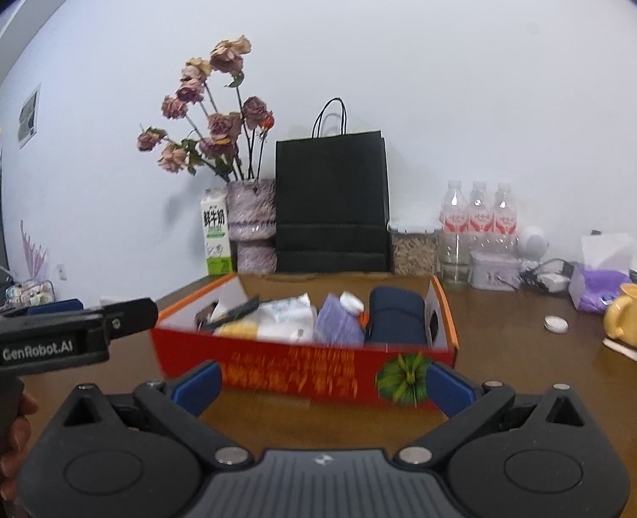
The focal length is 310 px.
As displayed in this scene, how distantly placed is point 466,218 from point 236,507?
720 millimetres

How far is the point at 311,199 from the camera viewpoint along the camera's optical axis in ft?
2.273

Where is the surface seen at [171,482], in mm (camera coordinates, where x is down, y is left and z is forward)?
(39, 27, 40)

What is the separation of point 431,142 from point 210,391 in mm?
734

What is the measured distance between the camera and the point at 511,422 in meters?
0.070

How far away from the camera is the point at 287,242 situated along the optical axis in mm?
726

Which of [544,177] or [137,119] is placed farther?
[137,119]

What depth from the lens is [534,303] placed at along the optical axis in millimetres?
488

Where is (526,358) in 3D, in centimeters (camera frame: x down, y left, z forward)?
(12.0, -26.5, 31.9)

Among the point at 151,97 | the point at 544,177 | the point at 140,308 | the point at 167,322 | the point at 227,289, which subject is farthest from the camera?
the point at 151,97

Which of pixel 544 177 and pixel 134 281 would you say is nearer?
pixel 544 177

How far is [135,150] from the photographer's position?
954 mm

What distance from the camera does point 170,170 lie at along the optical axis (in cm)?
65.8

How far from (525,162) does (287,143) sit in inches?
22.55

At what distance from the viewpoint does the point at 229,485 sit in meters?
0.042

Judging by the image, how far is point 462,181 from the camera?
0.680 metres

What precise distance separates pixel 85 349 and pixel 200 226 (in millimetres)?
870

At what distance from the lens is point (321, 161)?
67.1 centimetres

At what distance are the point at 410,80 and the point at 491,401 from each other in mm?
783

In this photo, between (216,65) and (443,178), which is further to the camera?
(443,178)

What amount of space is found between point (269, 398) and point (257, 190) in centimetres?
53.1

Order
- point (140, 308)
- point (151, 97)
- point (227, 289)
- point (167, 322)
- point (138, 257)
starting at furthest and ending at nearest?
point (138, 257)
point (151, 97)
point (227, 289)
point (167, 322)
point (140, 308)

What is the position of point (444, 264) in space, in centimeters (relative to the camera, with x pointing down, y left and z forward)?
(0.7, -26.4, 62.3)
